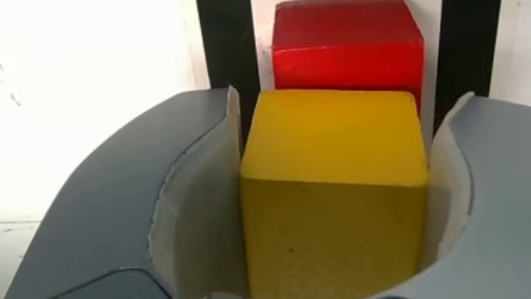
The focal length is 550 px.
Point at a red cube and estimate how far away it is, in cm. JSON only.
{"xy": [345, 42], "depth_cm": 14.5}
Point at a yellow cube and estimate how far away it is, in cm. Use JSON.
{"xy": [333, 185], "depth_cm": 11.4}
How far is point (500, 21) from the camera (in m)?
0.17
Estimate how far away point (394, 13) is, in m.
0.16
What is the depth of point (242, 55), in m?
0.19
